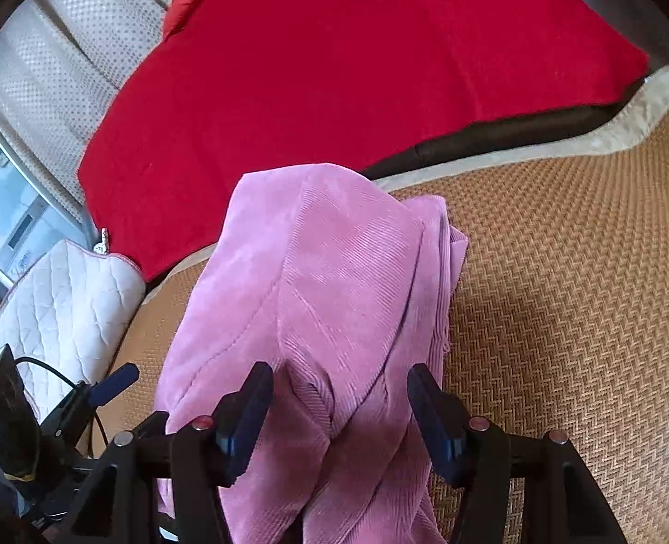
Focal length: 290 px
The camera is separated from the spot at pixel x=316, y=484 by 10 cm.
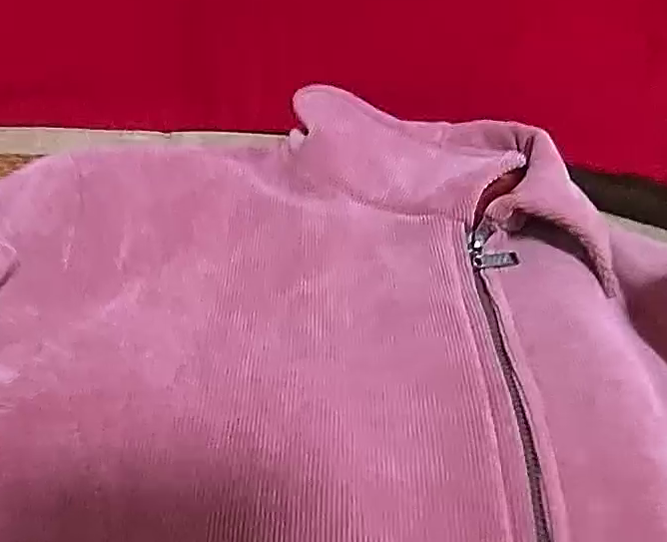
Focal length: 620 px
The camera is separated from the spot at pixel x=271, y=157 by 30 cm.
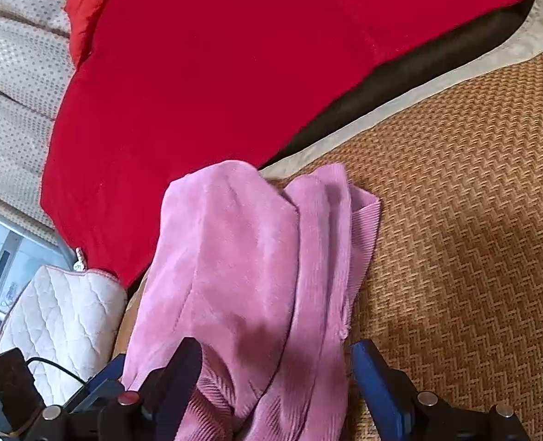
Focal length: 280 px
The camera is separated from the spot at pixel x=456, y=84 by 20 cm.
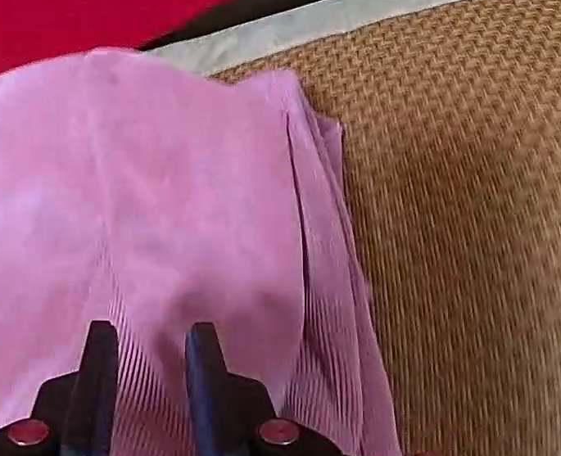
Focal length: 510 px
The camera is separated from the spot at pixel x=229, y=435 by 8 cm.
